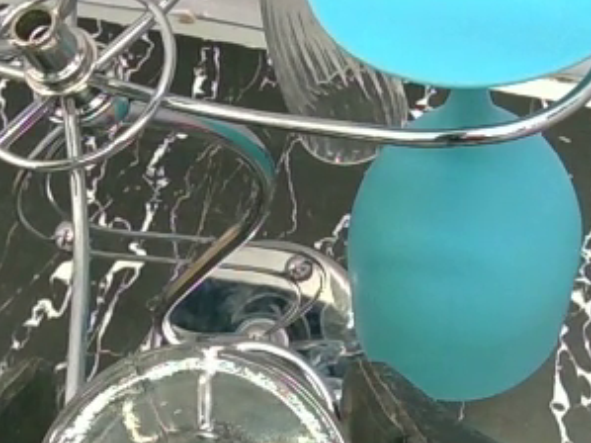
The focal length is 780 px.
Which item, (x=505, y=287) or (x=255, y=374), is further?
(x=505, y=287)

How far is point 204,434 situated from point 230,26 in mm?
499

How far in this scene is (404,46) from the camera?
163 mm

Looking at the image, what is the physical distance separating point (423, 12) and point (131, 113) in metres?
0.086

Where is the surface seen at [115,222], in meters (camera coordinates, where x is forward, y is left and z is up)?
(0.540, 0.126, -0.001)

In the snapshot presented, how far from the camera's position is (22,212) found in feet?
1.809

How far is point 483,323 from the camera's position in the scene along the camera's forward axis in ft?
0.801

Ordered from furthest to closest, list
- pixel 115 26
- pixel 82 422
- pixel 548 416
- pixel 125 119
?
1. pixel 115 26
2. pixel 548 416
3. pixel 125 119
4. pixel 82 422

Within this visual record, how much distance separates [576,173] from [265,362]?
42.8 cm

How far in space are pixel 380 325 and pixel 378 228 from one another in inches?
1.51

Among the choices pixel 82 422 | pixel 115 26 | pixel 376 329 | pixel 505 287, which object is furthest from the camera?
pixel 115 26

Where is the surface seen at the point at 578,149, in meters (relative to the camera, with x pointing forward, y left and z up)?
(0.518, -0.181, 0.045)

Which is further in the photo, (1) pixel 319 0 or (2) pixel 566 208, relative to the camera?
(2) pixel 566 208

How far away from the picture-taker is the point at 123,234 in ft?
1.737

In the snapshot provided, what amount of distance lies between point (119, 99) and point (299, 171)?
0.337m

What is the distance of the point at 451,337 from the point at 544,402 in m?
0.241

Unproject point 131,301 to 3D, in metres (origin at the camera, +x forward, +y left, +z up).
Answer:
(0.515, 0.111, -0.054)

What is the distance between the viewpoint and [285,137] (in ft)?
1.797

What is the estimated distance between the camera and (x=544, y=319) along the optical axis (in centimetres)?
25.9

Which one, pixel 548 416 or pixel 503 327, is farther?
pixel 548 416

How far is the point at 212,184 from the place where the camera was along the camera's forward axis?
21.30 inches

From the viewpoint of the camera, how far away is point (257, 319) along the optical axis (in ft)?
1.538

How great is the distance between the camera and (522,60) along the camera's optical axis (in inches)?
6.16
